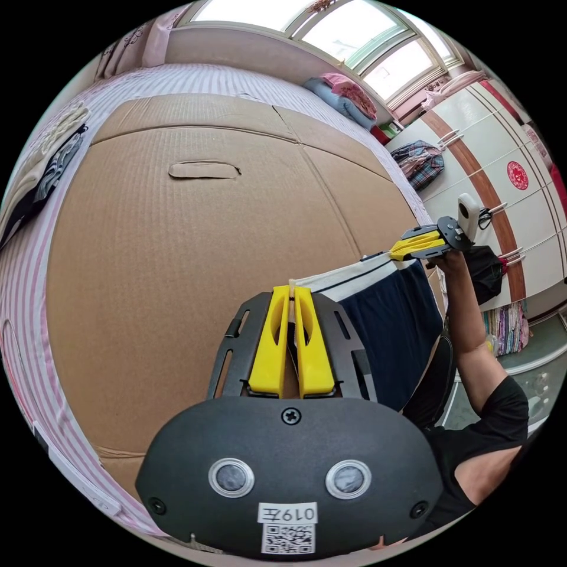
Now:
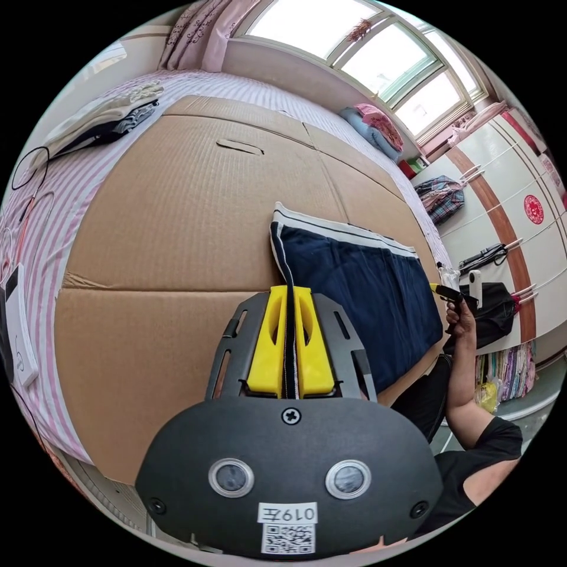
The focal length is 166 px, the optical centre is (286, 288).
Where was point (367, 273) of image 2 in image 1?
[383, 313]
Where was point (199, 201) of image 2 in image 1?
[183, 309]
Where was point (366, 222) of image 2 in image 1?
[371, 238]
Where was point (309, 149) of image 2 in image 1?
[292, 145]
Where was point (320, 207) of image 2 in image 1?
[327, 243]
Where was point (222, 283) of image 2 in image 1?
hidden
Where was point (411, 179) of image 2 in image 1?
[386, 145]
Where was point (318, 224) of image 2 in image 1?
[336, 282]
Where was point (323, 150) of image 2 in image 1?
[306, 142]
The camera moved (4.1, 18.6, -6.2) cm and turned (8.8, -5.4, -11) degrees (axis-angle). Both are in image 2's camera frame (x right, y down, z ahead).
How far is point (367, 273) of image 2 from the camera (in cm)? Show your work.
Match in image 1: (383, 313)
Lens distortion: too large to triangulate
Depth by eye ~ 36.5 cm
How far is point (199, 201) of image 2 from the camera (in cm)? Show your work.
Match in image 1: (183, 309)
Lens distortion: too large to triangulate
Depth by eye ~ 24.9 cm
